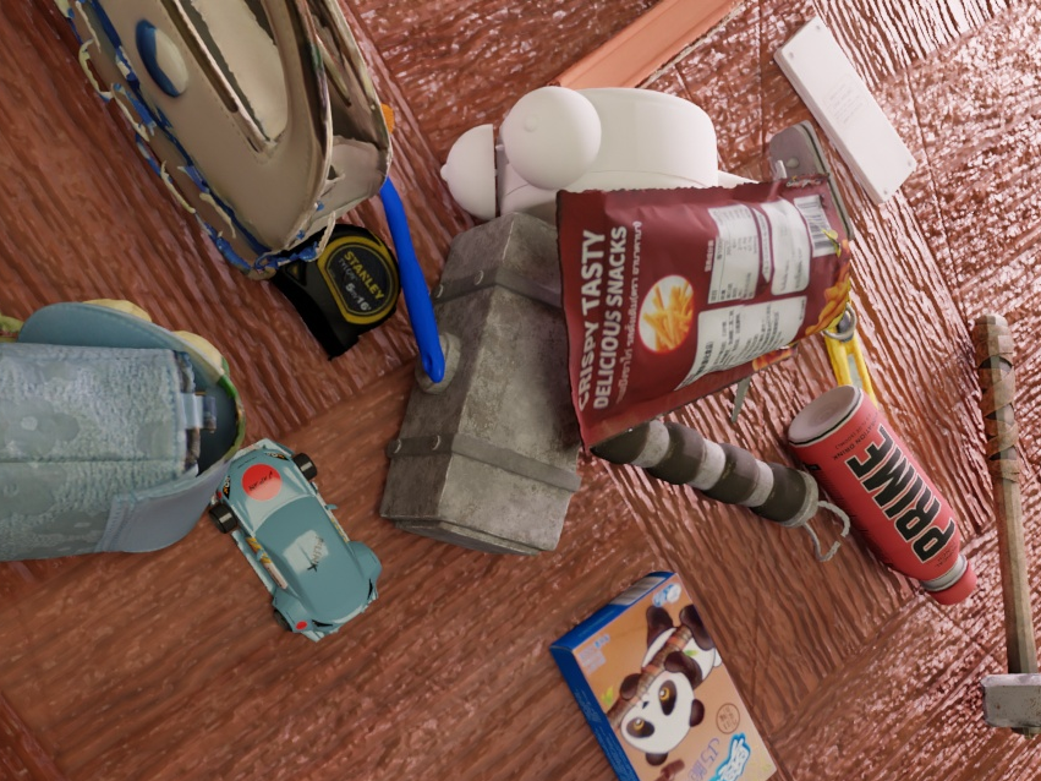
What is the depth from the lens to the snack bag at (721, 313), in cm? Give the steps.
Opposite edges: (562, 297), (849, 297)
Physical size parallel to the image plane: about 15.7 cm
Apparent size = 849 - 562 = 287 px
Focal length: about 1120 px
Distance from the camera = focal length * physical size / apparent size = 1120 * 15.7 / 287 = 61.3 cm
